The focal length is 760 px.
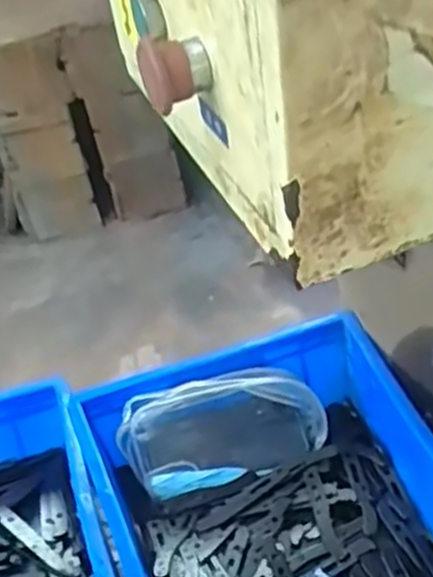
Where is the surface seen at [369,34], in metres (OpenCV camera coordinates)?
(0.068, -0.109, 0.353)

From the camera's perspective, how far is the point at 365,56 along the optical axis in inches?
14.04

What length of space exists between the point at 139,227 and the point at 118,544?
1.719 m

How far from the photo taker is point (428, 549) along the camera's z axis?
0.670 metres

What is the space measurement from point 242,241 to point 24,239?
64.0 cm

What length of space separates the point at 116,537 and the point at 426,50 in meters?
0.452

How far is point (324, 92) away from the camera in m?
0.358

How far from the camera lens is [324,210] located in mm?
397

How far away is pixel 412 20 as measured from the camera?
14.08 inches

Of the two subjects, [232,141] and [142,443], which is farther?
[142,443]

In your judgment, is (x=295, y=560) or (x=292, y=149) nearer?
(x=292, y=149)

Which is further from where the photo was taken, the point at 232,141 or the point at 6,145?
the point at 6,145

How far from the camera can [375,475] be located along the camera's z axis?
0.741 m

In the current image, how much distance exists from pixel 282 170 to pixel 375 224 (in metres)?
0.069

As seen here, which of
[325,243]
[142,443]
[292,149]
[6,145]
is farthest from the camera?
[6,145]

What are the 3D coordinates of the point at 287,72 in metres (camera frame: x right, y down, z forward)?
(0.032, -0.091, 0.347)

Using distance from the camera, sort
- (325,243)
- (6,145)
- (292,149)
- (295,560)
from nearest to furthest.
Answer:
(292,149) < (325,243) < (295,560) < (6,145)

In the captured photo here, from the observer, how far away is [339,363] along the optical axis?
2.709 ft

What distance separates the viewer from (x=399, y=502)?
0.709 meters

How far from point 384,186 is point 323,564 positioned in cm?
40.0

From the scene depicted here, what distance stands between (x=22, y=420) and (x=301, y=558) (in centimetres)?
31.9

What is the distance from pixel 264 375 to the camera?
772 millimetres

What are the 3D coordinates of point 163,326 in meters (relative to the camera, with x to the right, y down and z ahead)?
(-0.154, 0.119, 2.280)
